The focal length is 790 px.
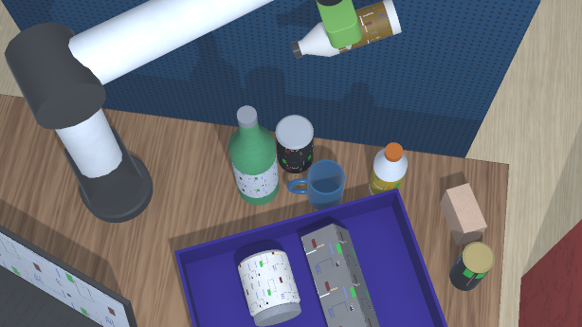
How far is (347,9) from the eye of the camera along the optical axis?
126.2 centimetres

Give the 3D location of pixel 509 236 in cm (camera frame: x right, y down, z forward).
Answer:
(62.4, 20.8, 223.1)

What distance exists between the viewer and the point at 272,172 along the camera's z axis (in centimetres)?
134.0

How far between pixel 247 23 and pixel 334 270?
0.625 metres

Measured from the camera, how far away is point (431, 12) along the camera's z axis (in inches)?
60.55

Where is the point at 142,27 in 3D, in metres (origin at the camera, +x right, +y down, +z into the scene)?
(-0.198, -0.183, 1.071)

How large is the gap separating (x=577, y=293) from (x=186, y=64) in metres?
1.029

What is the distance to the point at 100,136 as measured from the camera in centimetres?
119.5

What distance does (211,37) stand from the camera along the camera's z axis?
1.762 m

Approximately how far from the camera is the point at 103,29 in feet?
3.492

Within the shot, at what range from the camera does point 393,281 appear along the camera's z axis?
4.546 ft

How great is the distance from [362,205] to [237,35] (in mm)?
553

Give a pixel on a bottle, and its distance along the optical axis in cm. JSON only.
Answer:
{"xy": [388, 169], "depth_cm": 132.3}

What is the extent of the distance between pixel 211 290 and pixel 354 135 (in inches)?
33.30

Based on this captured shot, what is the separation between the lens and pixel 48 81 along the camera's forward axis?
3.335 feet
